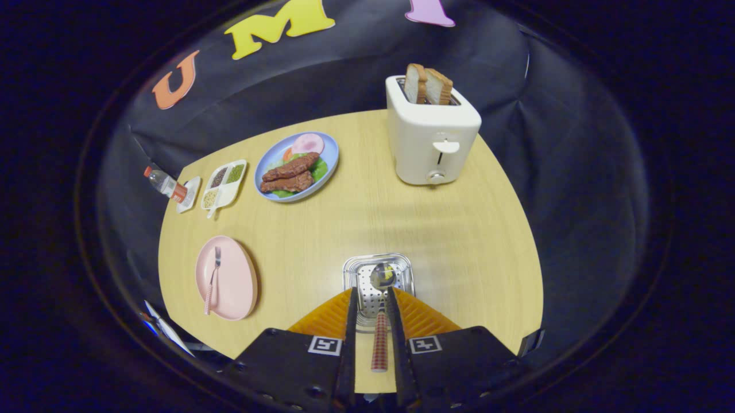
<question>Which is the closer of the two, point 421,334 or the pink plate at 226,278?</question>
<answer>Point 421,334</answer>
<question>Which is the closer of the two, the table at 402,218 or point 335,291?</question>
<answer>Point 335,291</answer>
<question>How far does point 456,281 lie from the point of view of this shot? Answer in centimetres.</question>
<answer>Around 25.7 centimetres</answer>
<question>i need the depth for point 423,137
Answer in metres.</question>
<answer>Around 0.224 metres</answer>
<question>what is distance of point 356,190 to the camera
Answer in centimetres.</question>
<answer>Around 35.8 centimetres</answer>
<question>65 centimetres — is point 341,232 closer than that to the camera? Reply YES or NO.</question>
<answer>YES</answer>
